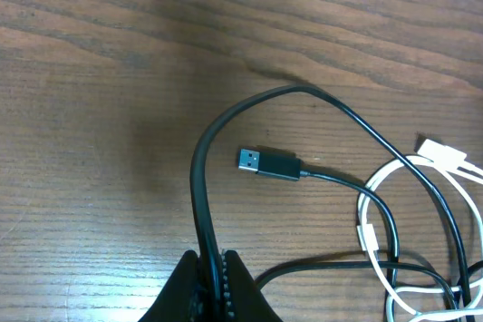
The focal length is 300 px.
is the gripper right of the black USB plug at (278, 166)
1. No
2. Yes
1
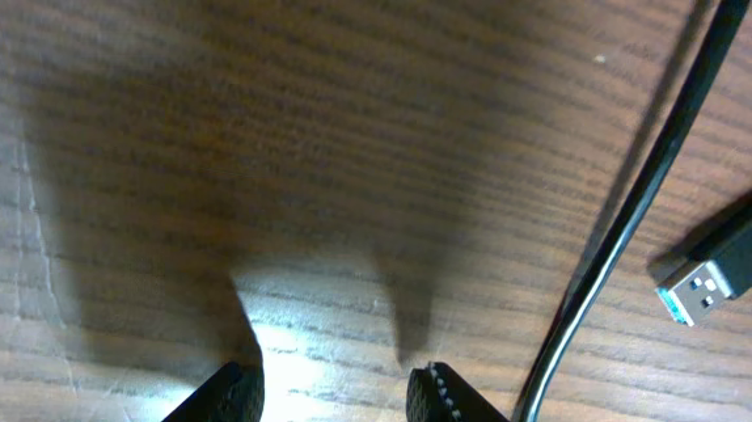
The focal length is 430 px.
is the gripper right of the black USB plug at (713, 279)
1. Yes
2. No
2
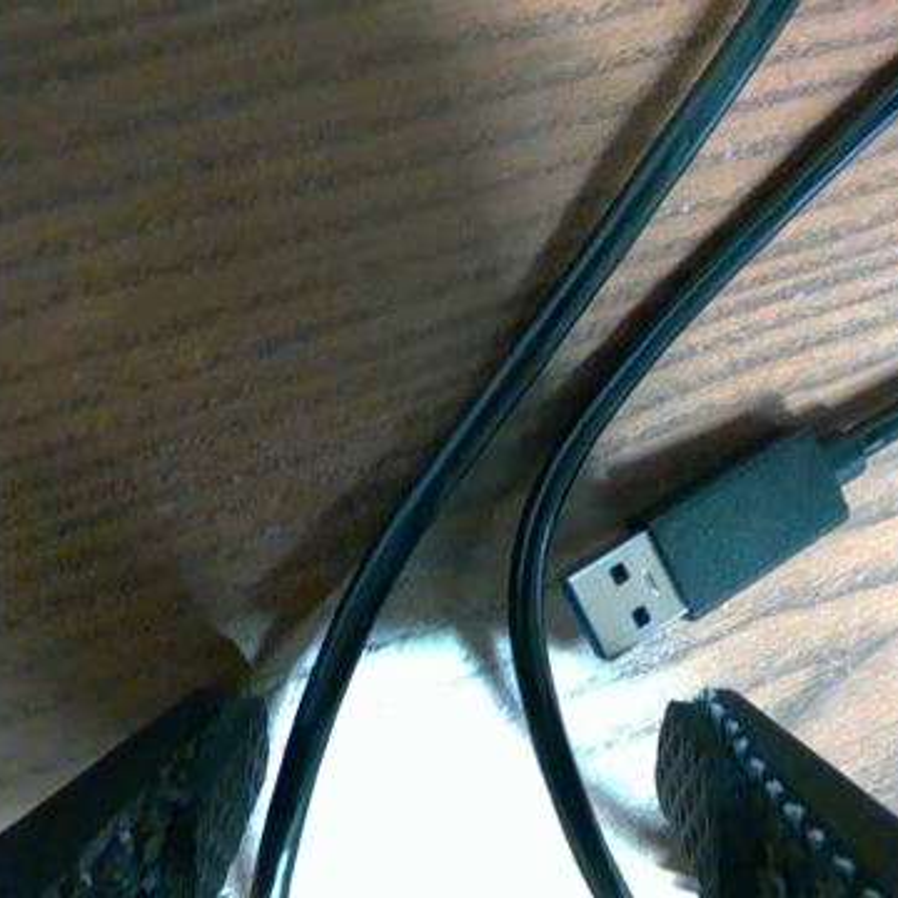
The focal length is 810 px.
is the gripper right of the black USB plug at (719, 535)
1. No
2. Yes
1
